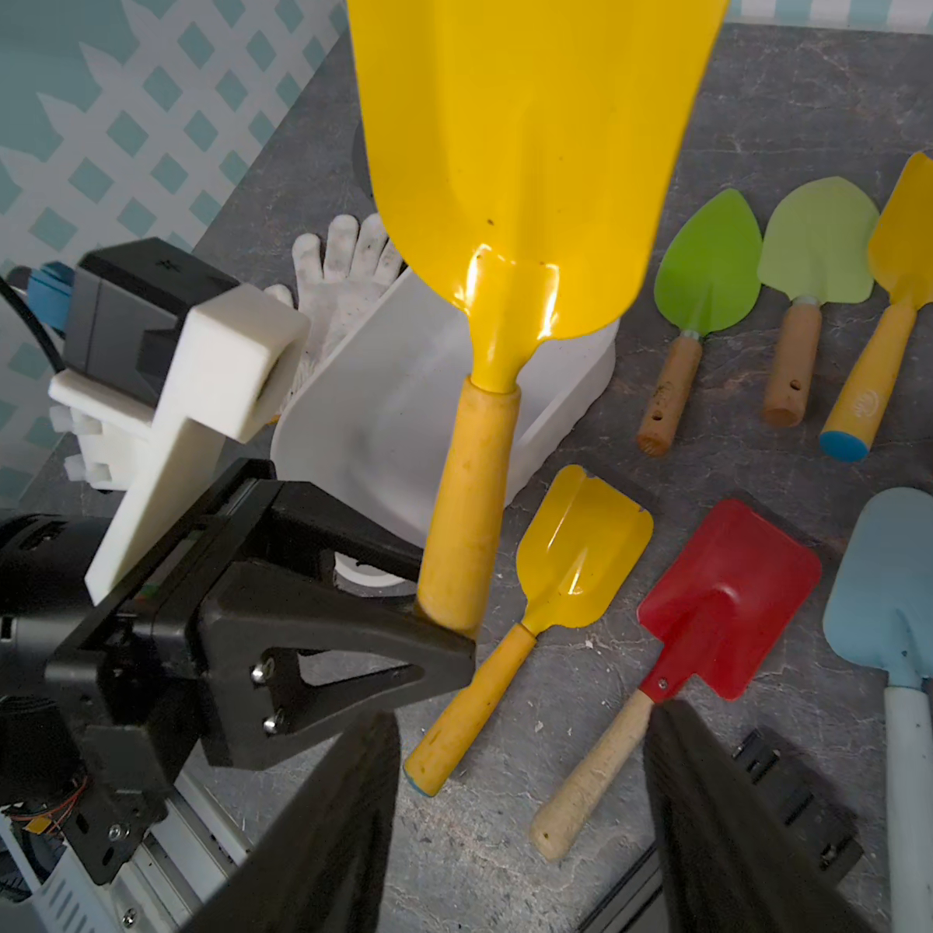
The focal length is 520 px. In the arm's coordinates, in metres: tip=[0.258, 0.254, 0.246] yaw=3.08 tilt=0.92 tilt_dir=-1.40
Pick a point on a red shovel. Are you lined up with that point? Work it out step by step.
Red shovel: pixel (728, 598)
Spot straight below the gripper: (640, 717)
Gap right in the picture ≈ 0.055 m
Gap up in the picture ≈ 0.060 m
Picture right, in the arm's axes = (cos(yaw), sin(yaw)) = (cos(3.08), sin(3.08)) = (-0.998, 0.062)
Picture up, in the arm's axes = (-sin(yaw), cos(yaw)) = (-0.062, -0.998)
Move = gap right × picture right + gap up × picture up = 0.055 × (-0.998, 0.062) + 0.060 × (-0.062, -0.998) = (-0.059, -0.056) m
Goal = tip + move = (0.258, 0.254) + (-0.059, -0.056) = (0.199, 0.198) m
Length of the move = √((-0.059)² + (-0.056)²) = 0.081 m
Lined up (within 0.02 m)? 0.081 ≥ 0.02, so no
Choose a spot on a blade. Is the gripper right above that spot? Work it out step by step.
Blade: pixel (530, 162)
Spot straight below the gripper: (640, 717)
Gap right in the picture ≈ 0.006 m (measured in the arm's xy plane; from this camera angle, the point appears left of the landing spot)
Gap up in the picture ≈ 0.116 m
Picture right, in the arm's axes = (cos(yaw), sin(yaw)) = (cos(3.08), sin(3.08)) = (-0.998, 0.062)
Picture up, in the arm's axes = (-sin(yaw), cos(yaw)) = (-0.062, -0.998)
Move = gap right × picture right + gap up × picture up = 0.006 × (-0.998, 0.062) + 0.116 × (-0.062, -0.998) = (-0.013, -0.115) m
Goal = tip + move = (0.258, 0.254) + (-0.013, -0.115) = (0.245, 0.139) m
Length of the move = √((-0.013)² + (-0.115)²) = 0.116 m
Lined up (within 0.02 m)? 0.116 ≥ 0.02, so no
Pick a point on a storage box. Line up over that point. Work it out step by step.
Storage box: pixel (399, 404)
Spot straight below the gripper: (640, 717)
Gap right in the picture ≈ -0.175 m
Gap up in the picture ≈ 0.213 m
Picture right, in the arm's axes = (cos(yaw), sin(yaw)) = (cos(3.08), sin(3.08)) = (-0.998, 0.062)
Picture up, in the arm's axes = (-sin(yaw), cos(yaw)) = (-0.062, -0.998)
Move = gap right × picture right + gap up × picture up = -0.175 × (-0.998, 0.062) + 0.213 × (-0.062, -0.998) = (0.161, -0.223) m
Goal = tip + move = (0.258, 0.254) + (0.161, -0.223) = (0.419, 0.031) m
Length of the move = √(0.161² + (-0.223)²) = 0.275 m
Lined up to begin with (within 0.02 m)? 0.275 ≥ 0.02, so no
